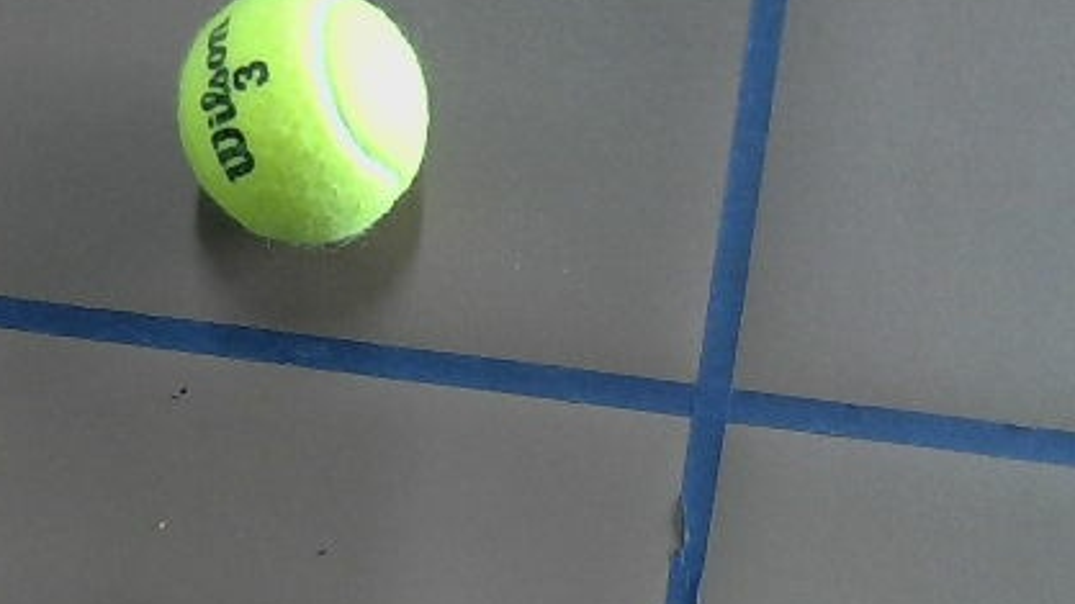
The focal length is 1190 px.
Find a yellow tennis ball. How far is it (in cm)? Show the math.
Location: (302, 83)
Opposite edges: (212, 19), (395, 202)
Apparent size = √((395 − 212)² + (202 − 19)²) = 259 px
Actual size ≈ 6.5 cm
Distance from the camera = focal length × actual size / apparent size = 1190 × 6.5 / 259 = 29.9 cm
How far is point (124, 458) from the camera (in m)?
0.365
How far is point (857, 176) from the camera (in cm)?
35.0
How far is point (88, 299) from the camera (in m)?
0.364
